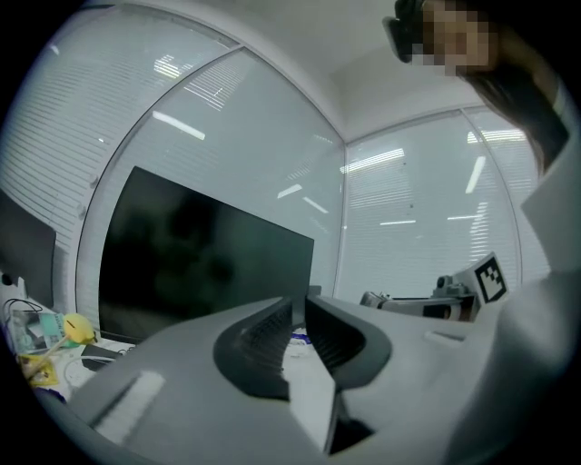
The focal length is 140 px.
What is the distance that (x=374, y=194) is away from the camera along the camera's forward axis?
894 millimetres

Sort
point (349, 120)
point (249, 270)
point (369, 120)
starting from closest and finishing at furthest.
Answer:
point (249, 270) → point (369, 120) → point (349, 120)

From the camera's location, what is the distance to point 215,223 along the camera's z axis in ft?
0.961

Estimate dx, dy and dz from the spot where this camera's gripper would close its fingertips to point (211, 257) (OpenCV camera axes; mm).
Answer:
(-191, 7, 170)

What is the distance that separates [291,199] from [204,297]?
1.844ft

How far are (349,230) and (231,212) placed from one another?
2.853ft

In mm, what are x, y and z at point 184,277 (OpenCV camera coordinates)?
(-224, 97, 235)

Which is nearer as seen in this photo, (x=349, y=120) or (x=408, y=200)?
(x=408, y=200)

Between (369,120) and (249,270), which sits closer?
(249,270)

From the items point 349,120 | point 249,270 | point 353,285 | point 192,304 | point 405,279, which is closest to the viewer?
point 192,304

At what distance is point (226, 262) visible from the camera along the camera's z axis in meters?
0.305

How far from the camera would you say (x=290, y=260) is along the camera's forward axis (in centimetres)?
45.5

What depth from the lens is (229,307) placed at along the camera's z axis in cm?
29.5

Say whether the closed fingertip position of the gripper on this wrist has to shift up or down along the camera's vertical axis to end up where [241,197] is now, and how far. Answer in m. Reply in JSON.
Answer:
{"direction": "up", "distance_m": 0.183}

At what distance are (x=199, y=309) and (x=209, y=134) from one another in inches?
22.49

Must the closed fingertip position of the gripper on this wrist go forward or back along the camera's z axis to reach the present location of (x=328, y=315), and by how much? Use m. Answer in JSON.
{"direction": "back", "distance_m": 0.035}

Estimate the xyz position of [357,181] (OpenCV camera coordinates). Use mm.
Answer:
(533, -408, 1023)

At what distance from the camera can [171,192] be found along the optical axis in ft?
0.738

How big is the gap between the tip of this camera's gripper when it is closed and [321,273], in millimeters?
781

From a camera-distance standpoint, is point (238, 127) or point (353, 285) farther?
point (353, 285)

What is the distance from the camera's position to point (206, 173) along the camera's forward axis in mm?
410

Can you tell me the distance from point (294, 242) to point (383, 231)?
66.7cm

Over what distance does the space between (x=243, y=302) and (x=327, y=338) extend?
0.319 m

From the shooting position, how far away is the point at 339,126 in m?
1.120

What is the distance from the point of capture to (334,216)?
970 mm

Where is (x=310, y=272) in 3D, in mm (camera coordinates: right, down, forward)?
(72, 167, 528)

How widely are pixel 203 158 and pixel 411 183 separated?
3.772ft
